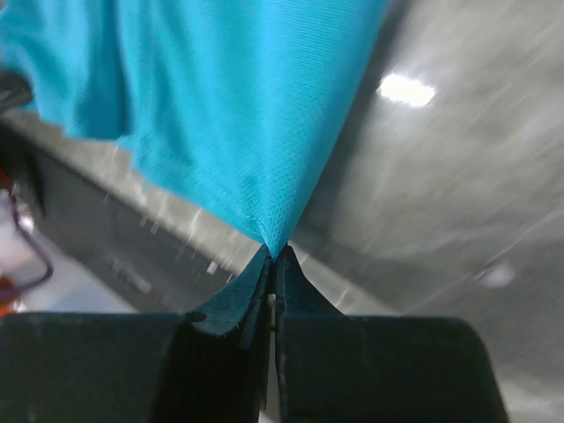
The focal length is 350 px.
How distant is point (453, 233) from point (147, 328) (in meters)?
0.103

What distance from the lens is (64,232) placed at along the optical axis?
32.8 cm

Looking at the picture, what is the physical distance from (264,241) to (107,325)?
0.360 ft

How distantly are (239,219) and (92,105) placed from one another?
0.304 ft

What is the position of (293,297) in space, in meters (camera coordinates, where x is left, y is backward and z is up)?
(-0.001, -0.087, -0.022)

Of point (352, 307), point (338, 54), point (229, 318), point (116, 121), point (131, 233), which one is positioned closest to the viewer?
point (229, 318)

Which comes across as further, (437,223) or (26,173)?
(26,173)

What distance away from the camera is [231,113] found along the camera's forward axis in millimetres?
136

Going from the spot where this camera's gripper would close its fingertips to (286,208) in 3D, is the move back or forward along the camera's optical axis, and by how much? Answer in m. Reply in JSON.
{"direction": "back", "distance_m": 0.024}

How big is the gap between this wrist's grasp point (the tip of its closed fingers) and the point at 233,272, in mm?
57

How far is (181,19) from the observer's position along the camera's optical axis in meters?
0.134

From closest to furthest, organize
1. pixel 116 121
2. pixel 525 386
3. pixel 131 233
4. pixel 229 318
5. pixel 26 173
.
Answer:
pixel 229 318 < pixel 525 386 < pixel 116 121 < pixel 131 233 < pixel 26 173

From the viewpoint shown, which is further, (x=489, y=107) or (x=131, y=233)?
(x=131, y=233)

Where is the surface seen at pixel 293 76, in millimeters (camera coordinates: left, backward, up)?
(-2, -109, 42)

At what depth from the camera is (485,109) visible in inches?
3.60

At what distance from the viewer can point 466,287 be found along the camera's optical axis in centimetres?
11.7

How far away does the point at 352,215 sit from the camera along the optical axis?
13.2 cm

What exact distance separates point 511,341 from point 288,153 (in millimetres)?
99

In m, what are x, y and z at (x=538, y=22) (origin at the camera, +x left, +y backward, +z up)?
(-0.057, -0.078, 0.043)

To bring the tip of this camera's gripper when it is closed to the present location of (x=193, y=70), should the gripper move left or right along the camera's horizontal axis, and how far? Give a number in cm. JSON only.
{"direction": "left", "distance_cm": 3.3}

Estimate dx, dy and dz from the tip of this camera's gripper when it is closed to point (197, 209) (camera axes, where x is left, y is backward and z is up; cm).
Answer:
(4.5, -4.1, 1.9)

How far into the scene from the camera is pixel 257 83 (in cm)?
12.4

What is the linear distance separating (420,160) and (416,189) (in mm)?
10

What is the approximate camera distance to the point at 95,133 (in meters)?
0.174

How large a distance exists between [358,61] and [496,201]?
0.188 ft

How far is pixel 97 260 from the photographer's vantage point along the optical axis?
12.15 inches
